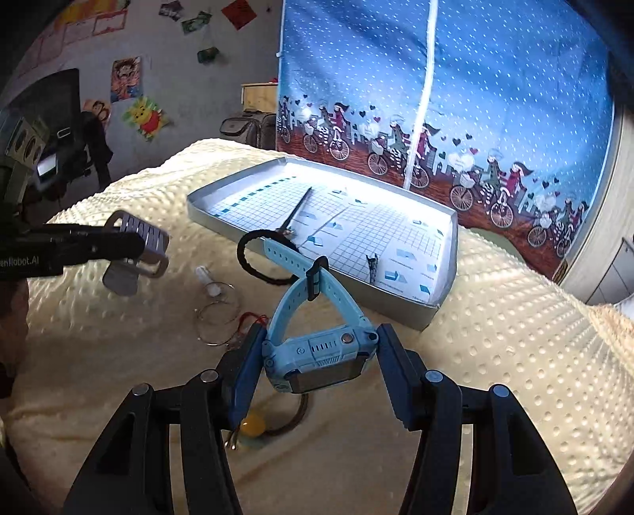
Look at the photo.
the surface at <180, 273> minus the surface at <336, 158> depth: -79.5 centimetres
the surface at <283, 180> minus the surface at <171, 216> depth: 13.6 centimetres
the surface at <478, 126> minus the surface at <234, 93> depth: -128.5 centimetres
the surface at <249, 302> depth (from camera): 24.1 centimetres
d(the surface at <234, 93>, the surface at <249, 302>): 254.2 centimetres
